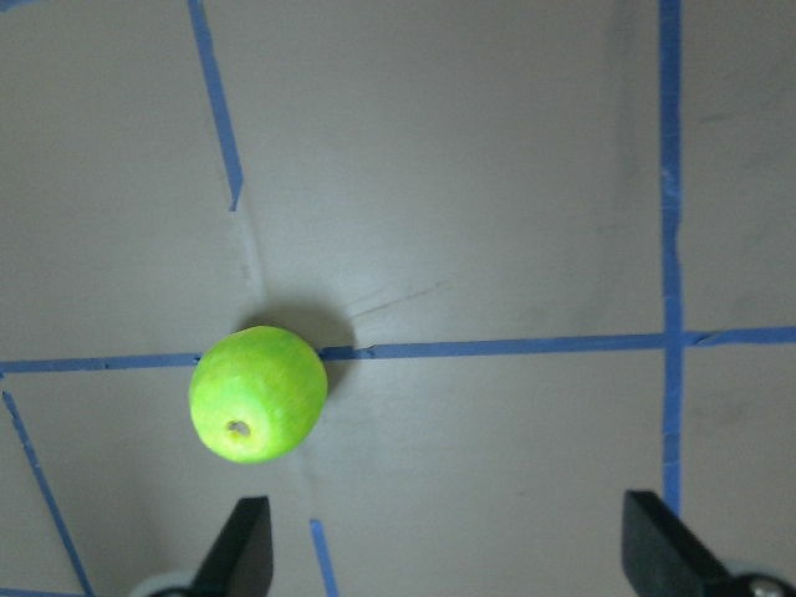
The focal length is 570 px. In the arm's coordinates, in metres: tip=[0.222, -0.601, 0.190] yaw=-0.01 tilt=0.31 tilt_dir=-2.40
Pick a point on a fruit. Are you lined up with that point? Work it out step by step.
Fruit: at (258, 384)
Going straight down, the gripper lands at: (494, 303)
Offset right in the picture ≈ -0.129 m
Offset up in the picture ≈ -0.039 m
Picture right, in the arm's axes = (cos(yaw), sin(yaw)) = (cos(-0.01), sin(-0.01)) = (1.000, -0.010)
Picture up, in the arm's axes = (-sin(yaw), cos(yaw)) = (0.010, 1.000)
Move = offset right · picture right + offset up · picture up = -0.129 · (1.000, -0.010) + (-0.039) · (0.010, 1.000) = (-0.129, -0.038) m
Goal = tip + move = (0.222, -0.601) + (-0.129, -0.038) = (0.093, -0.639) m
Distance to move = √((-0.129)² + (-0.038)²) = 0.134 m
Lined up (within 0.02 m)? 0.134 ≥ 0.02, so no
